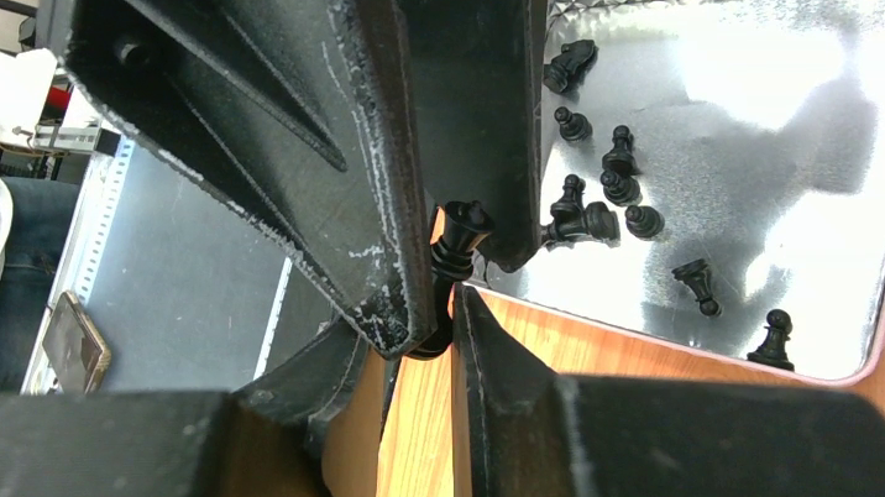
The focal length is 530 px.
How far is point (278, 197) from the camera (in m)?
0.099
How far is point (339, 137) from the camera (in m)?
0.085
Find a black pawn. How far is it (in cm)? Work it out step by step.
Pixel: (775, 334)
Endpoints: (769, 365), (784, 312)
Span in pixels = √((784 − 769)² + (365 − 312)²) = 55 px
Real span ≈ 2.2 cm
Distance = focal length × real span / span in pixels = 530 × 2.2 / 55 = 21.2 cm
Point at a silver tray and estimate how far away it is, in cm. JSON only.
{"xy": [764, 84], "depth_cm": 23.8}
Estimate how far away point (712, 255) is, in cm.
23.6
